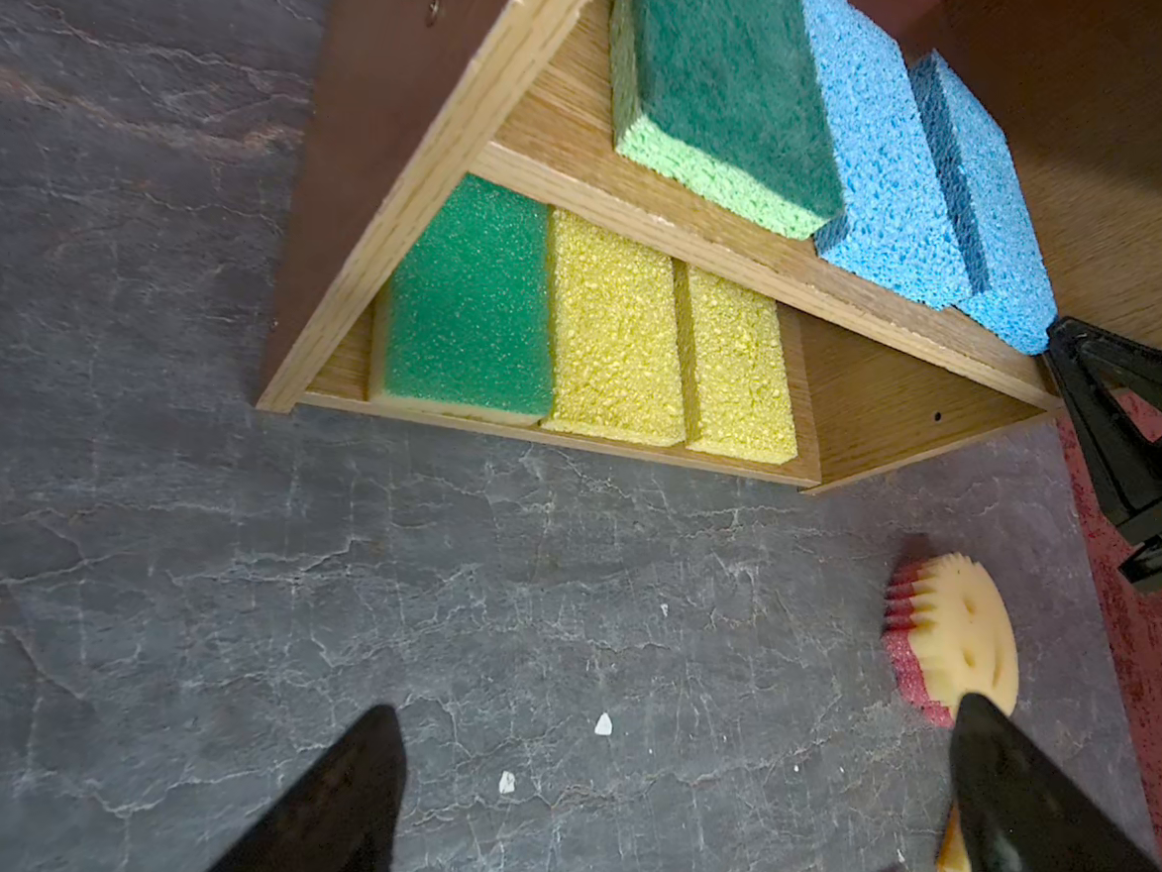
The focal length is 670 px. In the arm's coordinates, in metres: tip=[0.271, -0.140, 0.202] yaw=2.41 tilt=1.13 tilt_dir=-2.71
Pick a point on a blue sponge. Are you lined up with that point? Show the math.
Blue sponge: pixel (1012, 302)
Where the gripper would land, going straight down: (295, 756)
Error right in the picture ≈ 0.188 m
Error up in the picture ≈ 0.151 m
Picture right, in the arm's axes = (cos(yaw), sin(yaw)) = (cos(2.41), sin(2.41)) = (-0.744, 0.668)
Picture up, in the arm's axes = (-sin(yaw), cos(yaw)) = (-0.668, -0.744)
Move = error right × picture right + error up × picture up = 0.188 × (-0.744, 0.668) + 0.151 × (-0.668, -0.744) = (-0.241, 0.013) m
Goal = tip + move = (0.271, -0.140) + (-0.241, 0.013) = (0.030, -0.127) m
Distance to move = √((-0.241)² + 0.013²) = 0.241 m
Lined up (within 0.02 m)? 0.241 ≥ 0.02, so no
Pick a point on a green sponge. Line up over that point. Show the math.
Green sponge: pixel (715, 75)
Where the gripper would land, going straight down: (295, 756)
Error right in the picture ≈ 0.017 m
Error up in the picture ≈ 0.144 m
Picture right, in the arm's axes = (cos(yaw), sin(yaw)) = (cos(2.41), sin(2.41)) = (-0.744, 0.668)
Picture up, in the arm's axes = (-sin(yaw), cos(yaw)) = (-0.668, -0.744)
Move = error right × picture right + error up × picture up = 0.017 × (-0.744, 0.668) + 0.144 × (-0.668, -0.744) = (-0.109, -0.096) m
Goal = tip + move = (0.271, -0.140) + (-0.109, -0.096) = (0.162, -0.236) m
Distance to move = √((-0.109)² + (-0.096)²) = 0.145 m
Lined up before moving (within 0.02 m)? 0.145 ≥ 0.02, so no
